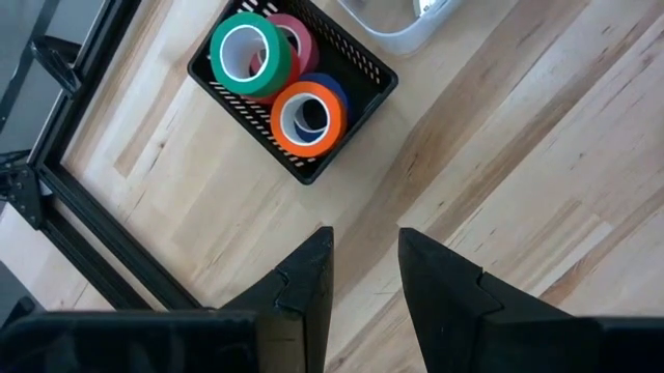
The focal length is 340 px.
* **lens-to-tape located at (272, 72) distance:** 25.2cm
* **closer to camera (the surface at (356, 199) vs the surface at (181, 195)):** the surface at (356, 199)
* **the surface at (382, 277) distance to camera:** 32.3cm
